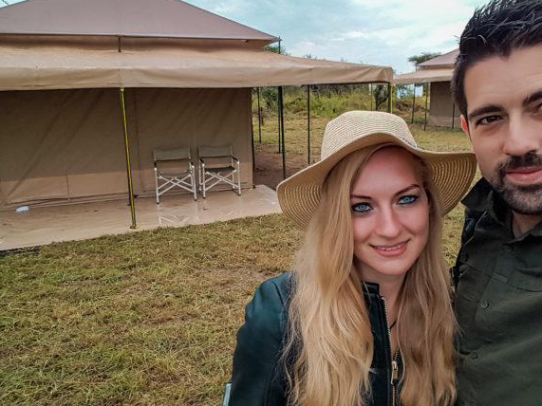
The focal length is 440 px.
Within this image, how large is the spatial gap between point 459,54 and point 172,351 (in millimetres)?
2813

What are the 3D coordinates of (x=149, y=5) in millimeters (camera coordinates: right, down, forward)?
(-2321, -3796, 8464)

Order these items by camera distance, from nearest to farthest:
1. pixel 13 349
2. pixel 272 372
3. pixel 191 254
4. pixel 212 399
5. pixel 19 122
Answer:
pixel 272 372
pixel 212 399
pixel 13 349
pixel 191 254
pixel 19 122

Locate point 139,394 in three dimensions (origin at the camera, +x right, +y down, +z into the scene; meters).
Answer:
(-0.81, 1.18, 2.80)

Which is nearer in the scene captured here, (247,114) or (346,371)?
(346,371)

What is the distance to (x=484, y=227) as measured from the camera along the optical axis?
4.07 ft

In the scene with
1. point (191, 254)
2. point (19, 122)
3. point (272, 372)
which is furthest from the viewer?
point (19, 122)

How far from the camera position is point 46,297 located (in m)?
4.18

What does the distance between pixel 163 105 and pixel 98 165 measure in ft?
5.07

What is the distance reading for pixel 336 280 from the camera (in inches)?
48.0

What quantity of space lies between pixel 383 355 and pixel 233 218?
5403 mm

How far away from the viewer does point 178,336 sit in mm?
3434

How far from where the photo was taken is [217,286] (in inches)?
170

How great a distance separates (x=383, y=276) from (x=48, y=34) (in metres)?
7.69

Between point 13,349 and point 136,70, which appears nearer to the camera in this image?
point 13,349

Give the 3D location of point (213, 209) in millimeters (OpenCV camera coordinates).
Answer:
(-923, 96, 7128)

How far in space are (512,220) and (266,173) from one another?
29.4 feet

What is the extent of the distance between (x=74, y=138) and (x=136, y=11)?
104 inches

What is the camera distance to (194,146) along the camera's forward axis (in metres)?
8.23

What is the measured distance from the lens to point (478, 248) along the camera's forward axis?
49.4 inches

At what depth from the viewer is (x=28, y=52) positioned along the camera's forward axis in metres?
6.46

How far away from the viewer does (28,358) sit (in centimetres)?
323
